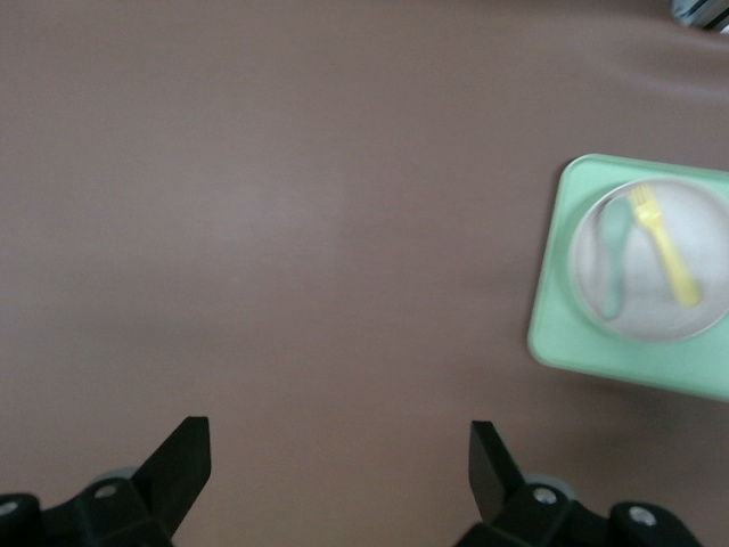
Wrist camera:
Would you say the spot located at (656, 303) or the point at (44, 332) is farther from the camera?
point at (44, 332)

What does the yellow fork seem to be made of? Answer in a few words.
It looks like plastic.

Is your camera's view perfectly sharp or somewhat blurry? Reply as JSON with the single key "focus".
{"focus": "somewhat blurry"}

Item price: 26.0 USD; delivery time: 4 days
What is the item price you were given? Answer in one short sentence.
The item price is 26.0 USD.

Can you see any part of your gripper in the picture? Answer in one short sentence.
Yes, the black parts of my gripper are visible along the bottom edge.

